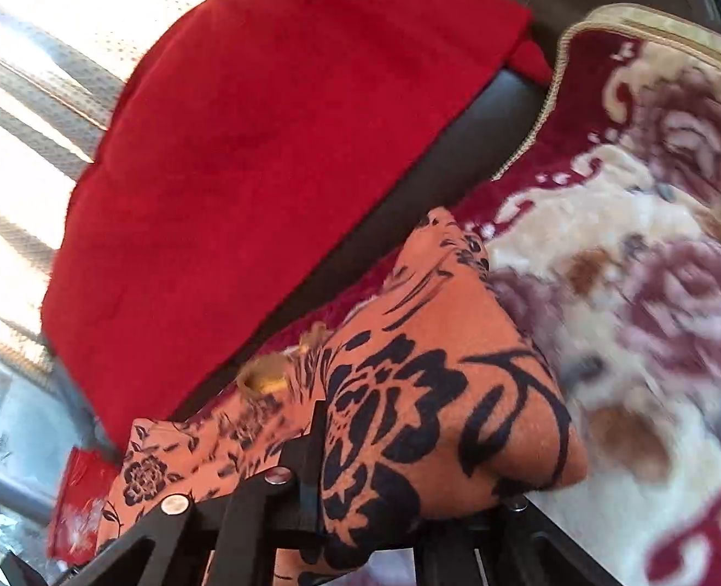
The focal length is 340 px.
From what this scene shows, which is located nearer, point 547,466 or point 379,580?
point 547,466

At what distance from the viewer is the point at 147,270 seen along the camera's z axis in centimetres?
51.9

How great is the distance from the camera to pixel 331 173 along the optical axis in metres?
0.415

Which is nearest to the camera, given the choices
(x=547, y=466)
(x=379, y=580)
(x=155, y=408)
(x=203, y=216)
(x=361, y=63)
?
(x=547, y=466)

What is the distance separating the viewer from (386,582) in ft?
0.548

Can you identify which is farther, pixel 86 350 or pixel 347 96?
pixel 86 350

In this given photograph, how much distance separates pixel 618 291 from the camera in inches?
7.44

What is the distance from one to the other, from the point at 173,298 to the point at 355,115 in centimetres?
42.0

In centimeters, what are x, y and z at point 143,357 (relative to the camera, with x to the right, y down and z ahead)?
(-43.8, 12.5, 56.7)

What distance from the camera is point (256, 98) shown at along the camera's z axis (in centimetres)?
40.7

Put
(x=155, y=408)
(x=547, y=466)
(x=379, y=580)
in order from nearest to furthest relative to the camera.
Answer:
(x=547, y=466) → (x=379, y=580) → (x=155, y=408)

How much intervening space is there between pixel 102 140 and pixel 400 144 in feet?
2.118

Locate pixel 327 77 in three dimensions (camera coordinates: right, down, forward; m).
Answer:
(-0.038, -0.292, 0.384)

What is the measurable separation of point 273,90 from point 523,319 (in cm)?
42.4

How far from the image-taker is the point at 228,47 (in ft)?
1.263

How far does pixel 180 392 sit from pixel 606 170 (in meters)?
0.752

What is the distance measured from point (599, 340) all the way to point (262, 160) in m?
0.443

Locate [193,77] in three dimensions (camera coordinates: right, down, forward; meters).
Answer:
(-0.257, -0.353, 0.408)

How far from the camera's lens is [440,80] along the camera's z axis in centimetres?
35.5

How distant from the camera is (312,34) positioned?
1.189ft

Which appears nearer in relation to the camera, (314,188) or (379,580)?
(379,580)

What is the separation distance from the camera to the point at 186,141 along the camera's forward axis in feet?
1.447

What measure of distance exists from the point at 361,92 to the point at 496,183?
0.206 metres
